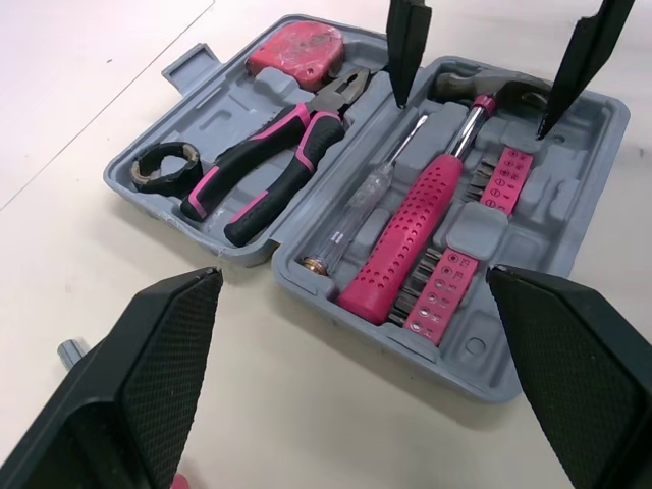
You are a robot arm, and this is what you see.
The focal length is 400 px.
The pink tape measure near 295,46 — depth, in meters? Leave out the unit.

0.291

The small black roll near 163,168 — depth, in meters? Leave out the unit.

0.251

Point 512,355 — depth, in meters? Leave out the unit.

0.090

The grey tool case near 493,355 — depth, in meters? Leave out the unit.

0.175

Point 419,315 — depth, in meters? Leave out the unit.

0.178

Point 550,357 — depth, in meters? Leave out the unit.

0.075

